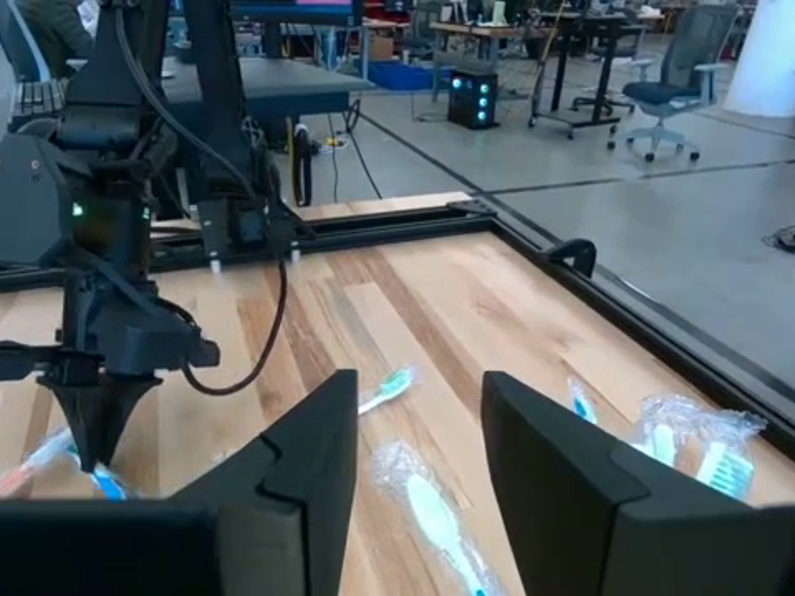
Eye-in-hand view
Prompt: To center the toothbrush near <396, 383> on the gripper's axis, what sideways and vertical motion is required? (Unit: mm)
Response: right by 14 mm, down by 197 mm

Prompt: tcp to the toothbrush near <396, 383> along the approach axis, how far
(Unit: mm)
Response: 353 mm

